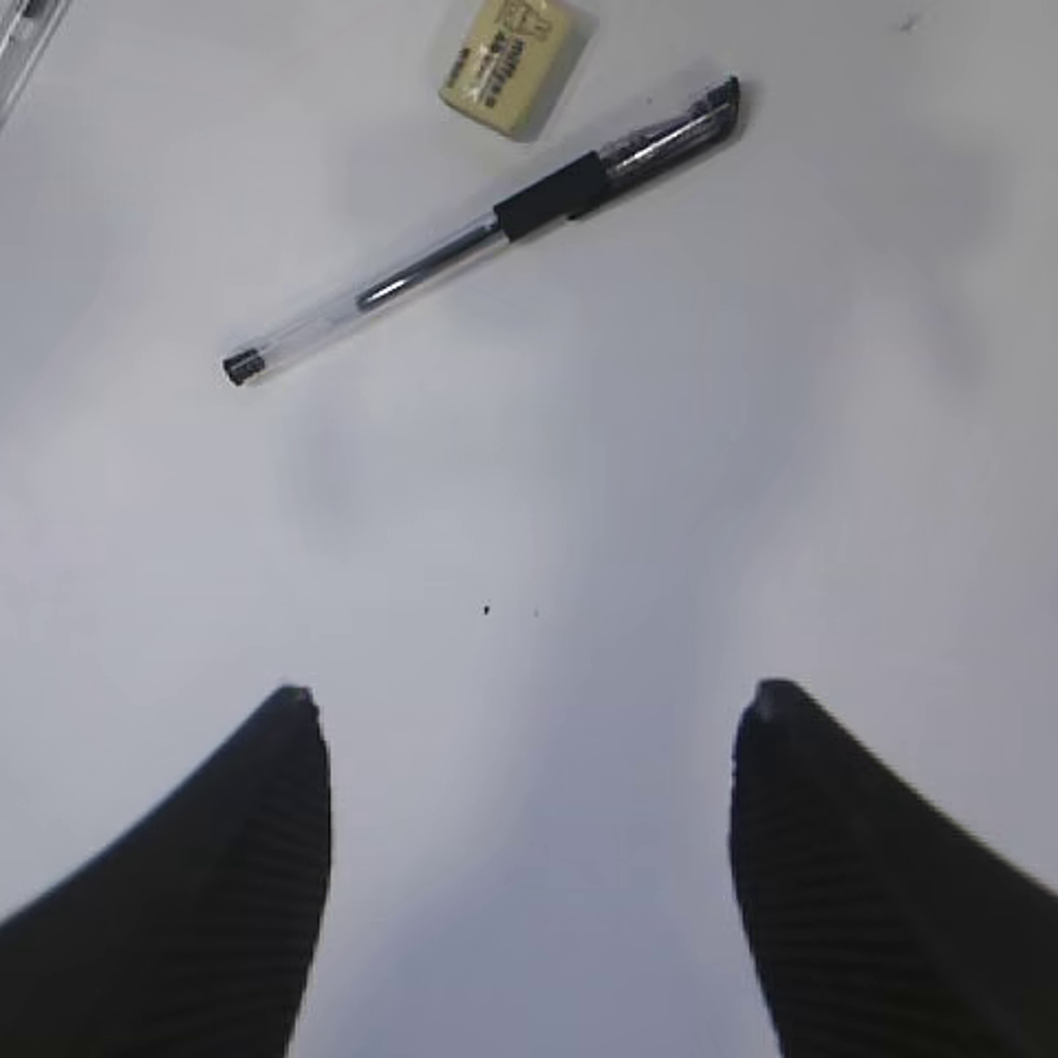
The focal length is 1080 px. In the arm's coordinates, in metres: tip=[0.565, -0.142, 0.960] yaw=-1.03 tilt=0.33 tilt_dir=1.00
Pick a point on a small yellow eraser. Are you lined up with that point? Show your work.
Small yellow eraser: pixel (516, 38)
Where the gripper would land: (606, 503)
Error right in the picture ≈ -0.023 m
Error up in the picture ≈ 0.117 m
Picture right, in the arm's axes = (cos(yaw), sin(yaw)) = (cos(-1.03), sin(-1.03)) = (0.515, -0.857)
Picture up, in the arm's axes = (-sin(yaw), cos(yaw)) = (0.857, 0.515)
Move = error right · picture right + error up · picture up = -0.023 · (0.515, -0.857) + 0.117 · (0.857, 0.515) = (0.088, 0.080) m
New position = tip + move = (0.565, -0.142) + (0.088, 0.080) = (0.653, -0.062) m
Distance to move = √(0.088² + 0.080²) = 0.119 m
Lined up (within 0.02 m)? 0.119 ≥ 0.02, so no
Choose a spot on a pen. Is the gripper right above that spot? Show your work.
Pen: pixel (633, 159)
Where the gripper would land: (606, 503)
Error right in the picture ≈ 0.006 m
Error up in the picture ≈ 0.087 m
Picture right, in the arm's axes = (cos(yaw), sin(yaw)) = (cos(-1.03), sin(-1.03)) = (0.515, -0.857)
Picture up, in the arm's axes = (-sin(yaw), cos(yaw)) = (0.857, 0.515)
Move = error right · picture right + error up · picture up = 0.006 · (0.515, -0.857) + 0.087 · (0.857, 0.515) = (0.078, 0.040) m
New position = tip + move = (0.565, -0.142) + (0.078, 0.040) = (0.643, -0.102) m
Distance to move = √(0.078² + 0.040²) = 0.088 m
Lined up (within 0.02 m)? 0.088 ≥ 0.02, so no
